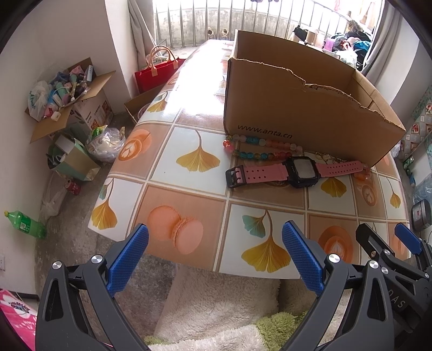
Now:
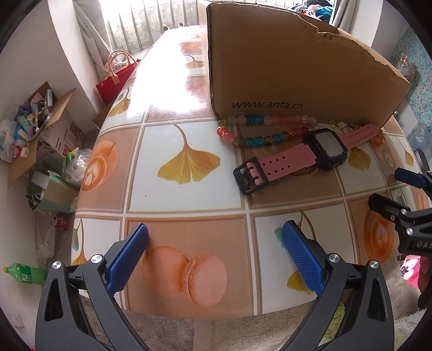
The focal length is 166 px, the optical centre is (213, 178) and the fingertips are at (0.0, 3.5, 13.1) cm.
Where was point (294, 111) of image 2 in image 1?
[284, 139]
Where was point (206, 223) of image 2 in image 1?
[199, 198]
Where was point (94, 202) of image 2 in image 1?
[126, 169]
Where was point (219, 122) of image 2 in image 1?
[226, 137]
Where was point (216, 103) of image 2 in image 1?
[226, 123]
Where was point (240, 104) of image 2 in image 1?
[243, 127]
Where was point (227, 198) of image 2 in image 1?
[217, 187]
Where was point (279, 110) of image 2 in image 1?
[272, 137]
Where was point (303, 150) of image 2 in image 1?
[280, 168]
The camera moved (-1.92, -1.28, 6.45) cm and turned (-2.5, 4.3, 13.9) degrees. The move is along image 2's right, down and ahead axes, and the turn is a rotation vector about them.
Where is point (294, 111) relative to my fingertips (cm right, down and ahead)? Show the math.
In image 1: (284, 139)
Lens distortion: too large to triangulate
Depth by eye ≈ 15.2 cm
Right of the camera ≈ 8.6 cm
Down from the camera ≈ -7.1 cm
Offset = (right, down, depth) − fingertips = (8.6, -7.1, 15.2) − (0.0, 3.5, 13.1) = (8.6, -10.6, 2.1) cm
Between the fingers? no
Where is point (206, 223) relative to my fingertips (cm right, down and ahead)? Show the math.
In image 1: (199, 198)
Lens distortion: small
Without the rotation = (199, 198) rotated by (2.5, -4.3, -13.9) degrees = (191, 195)
Disparity in y = 195 − 223 = -28 px
Pixels from centre = 195 − 178 = 17 px
Depth = (focal length × move down − pixels from centre × move ahead) ÷ disparity = (166 × (-1.28) − 17 × 6.45) ÷ (-28) = (-212.48 − 109.65) ÷ (-28) = -322.13 ÷ (-28) = 11.5 cm
Right of the camera = (x − centre x) × depth ÷ focal length = (206 − 213) × 11.5 ÷ 166 = -0.5 cm
Down from the camera = (y − centre y) × depth ÷ focal length = (223 − 178) × 11.5 ÷ 166 = 3.1 cm
Offset = (right, down, depth) − fingertips = (-0.5, 3.1, 11.5) − (0.0, 3.5, 13.1) = (-0.5, -0.4, -1.6) cm
Between the fingers? yes
